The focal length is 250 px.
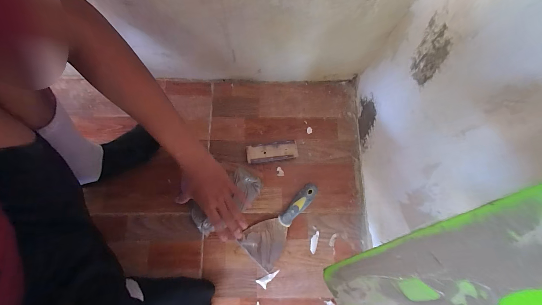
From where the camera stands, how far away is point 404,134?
1.317 ft

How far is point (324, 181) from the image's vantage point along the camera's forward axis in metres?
0.565

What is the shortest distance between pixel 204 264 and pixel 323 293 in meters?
0.257

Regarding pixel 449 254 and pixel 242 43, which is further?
pixel 242 43

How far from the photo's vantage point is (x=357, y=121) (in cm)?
59.3

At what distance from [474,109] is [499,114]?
2.9 cm

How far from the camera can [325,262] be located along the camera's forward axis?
0.528 m

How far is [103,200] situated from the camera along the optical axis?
1.832ft

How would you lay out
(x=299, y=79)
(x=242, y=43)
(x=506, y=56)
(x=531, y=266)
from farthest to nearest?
1. (x=299, y=79)
2. (x=242, y=43)
3. (x=506, y=56)
4. (x=531, y=266)

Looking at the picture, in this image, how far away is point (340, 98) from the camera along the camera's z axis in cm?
62.5

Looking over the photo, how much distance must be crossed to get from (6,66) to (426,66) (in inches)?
21.35

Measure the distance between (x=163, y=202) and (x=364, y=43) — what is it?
0.540 meters

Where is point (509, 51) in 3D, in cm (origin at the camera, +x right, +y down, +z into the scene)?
(22.0, -9.4, 22.8)

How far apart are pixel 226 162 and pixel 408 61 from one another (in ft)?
1.349

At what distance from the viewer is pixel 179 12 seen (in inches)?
15.67

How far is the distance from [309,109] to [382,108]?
185 mm

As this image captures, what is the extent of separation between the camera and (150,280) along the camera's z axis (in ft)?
1.645

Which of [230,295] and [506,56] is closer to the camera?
[506,56]

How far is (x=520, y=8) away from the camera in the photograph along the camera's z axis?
8.58 inches

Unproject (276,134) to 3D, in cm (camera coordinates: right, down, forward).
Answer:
(1.4, -4.5, 60.4)

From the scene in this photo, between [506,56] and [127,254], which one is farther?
[127,254]

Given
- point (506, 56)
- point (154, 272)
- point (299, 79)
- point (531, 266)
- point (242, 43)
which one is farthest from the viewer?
point (299, 79)

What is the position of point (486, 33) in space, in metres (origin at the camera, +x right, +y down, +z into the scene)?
(0.219, -0.121, 0.252)
